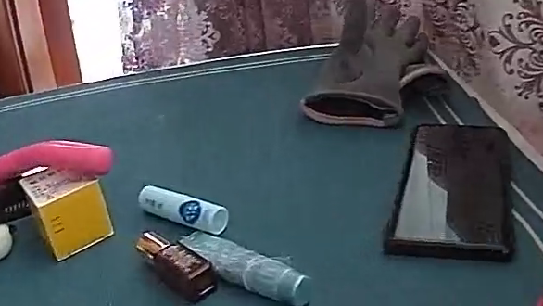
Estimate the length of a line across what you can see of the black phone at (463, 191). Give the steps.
True size ≈ 7.4 cm
Opposite edges: (399, 187), (510, 194)
Size in the image = sqrt((510 - 399)^2 + (194 - 187)^2) = 111 px
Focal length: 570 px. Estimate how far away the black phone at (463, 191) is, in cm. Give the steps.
Distance = focal length * true size / size in the image = 570 * 7.4 / 111 = 38.0 cm
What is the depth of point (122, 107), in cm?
56.5
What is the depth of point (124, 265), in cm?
34.6
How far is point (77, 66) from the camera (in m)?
2.508
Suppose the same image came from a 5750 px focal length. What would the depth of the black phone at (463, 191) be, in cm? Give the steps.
Distance = focal length * true size / size in the image = 5750 * 7.4 / 111 = 383.3 cm
